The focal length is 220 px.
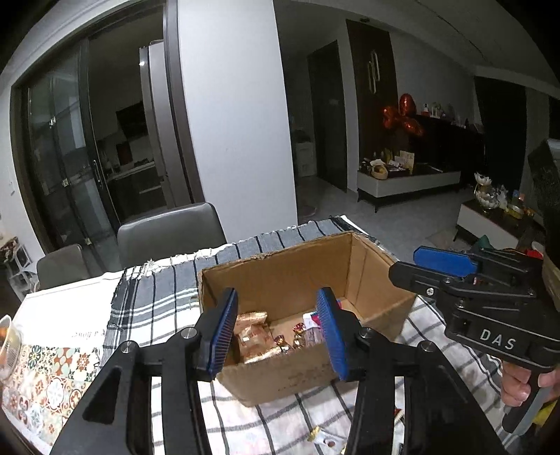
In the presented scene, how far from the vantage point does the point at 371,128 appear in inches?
81.44

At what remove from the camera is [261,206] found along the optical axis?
140.8 cm

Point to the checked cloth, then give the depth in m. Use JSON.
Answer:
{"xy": [154, 298], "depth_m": 0.435}

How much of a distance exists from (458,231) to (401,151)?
116.6 centimetres

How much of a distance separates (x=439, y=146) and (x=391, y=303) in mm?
3261

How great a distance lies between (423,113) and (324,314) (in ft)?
10.292

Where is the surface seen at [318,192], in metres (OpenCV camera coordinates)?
(0.552, -0.623, 2.846)

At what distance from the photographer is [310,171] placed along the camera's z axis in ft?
11.244

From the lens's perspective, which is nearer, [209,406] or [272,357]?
[272,357]

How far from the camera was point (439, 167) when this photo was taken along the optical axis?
2.324m

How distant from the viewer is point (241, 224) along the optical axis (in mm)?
1432

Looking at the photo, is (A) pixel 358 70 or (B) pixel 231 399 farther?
(A) pixel 358 70

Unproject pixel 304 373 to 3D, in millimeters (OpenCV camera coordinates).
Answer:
(28, 144, 197)

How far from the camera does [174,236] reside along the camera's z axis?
0.605m

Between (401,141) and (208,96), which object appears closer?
(208,96)

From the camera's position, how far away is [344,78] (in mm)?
1916

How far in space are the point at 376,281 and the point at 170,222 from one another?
58.2 centimetres

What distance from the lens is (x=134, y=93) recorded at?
6.989ft
